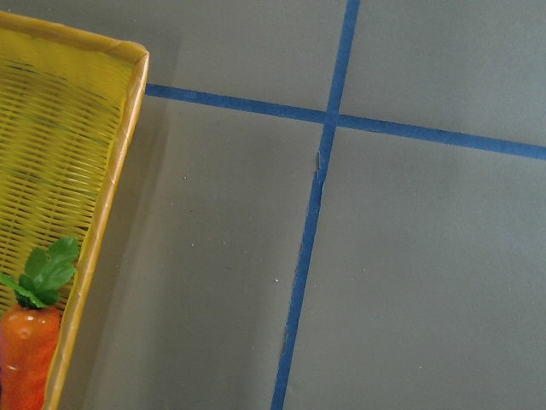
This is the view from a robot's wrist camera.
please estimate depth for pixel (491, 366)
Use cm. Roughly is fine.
32 centimeters
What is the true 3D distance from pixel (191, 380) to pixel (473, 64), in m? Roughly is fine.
0.35 meters
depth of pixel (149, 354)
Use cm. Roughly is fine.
34 centimeters
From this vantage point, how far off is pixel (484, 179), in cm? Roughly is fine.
32 centimeters
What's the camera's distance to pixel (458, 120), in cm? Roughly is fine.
32 centimeters
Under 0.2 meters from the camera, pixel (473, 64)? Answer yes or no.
no
